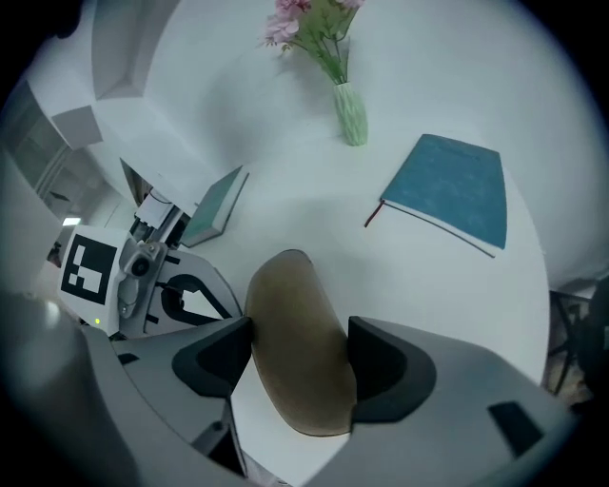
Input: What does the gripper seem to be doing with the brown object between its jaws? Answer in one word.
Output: Grasping
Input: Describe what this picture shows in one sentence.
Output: A gripper holds a brown, rounded object over a white table that also has a blue notebook, another book and a green vase of pink flowers on it.
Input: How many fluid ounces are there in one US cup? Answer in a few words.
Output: 8 fluid ounces
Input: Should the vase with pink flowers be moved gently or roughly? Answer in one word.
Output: Gently
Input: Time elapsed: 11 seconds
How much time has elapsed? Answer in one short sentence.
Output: 11 seconds have elapsed.
Input: Is point (x=351, y=121) more remote from the camera than the point at (x=297, y=362)? Format: JSON
Output: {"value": true}
